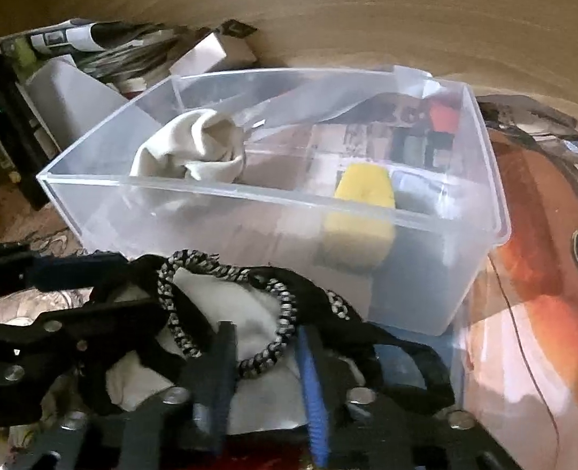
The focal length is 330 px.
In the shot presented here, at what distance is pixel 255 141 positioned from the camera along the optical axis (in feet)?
0.989

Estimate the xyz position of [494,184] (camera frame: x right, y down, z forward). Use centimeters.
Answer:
(8.0, -2.0, 11.0)

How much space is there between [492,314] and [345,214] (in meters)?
0.104

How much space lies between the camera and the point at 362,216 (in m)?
0.108

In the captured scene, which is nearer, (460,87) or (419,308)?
(419,308)

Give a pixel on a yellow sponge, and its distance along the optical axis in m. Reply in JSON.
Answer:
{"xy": [364, 184], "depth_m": 0.185}

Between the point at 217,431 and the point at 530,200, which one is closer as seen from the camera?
the point at 217,431

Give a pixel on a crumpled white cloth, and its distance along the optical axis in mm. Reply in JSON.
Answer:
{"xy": [193, 148], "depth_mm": 203}

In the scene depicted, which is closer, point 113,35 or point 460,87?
point 460,87

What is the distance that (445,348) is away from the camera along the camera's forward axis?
13.8 cm

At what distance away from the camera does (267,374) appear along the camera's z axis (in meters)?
0.107

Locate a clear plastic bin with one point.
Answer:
(482, 177)

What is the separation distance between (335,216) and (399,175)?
15.0cm

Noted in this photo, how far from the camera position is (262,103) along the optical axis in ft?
0.922

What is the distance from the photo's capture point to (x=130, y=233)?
18.2 centimetres

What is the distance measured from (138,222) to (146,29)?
1.054 feet

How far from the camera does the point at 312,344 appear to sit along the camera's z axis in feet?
0.331

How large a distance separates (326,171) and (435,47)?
0.655ft

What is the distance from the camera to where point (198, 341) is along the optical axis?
122mm

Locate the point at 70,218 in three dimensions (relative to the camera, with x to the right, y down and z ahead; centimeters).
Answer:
(-15.6, -1.4, 20.0)
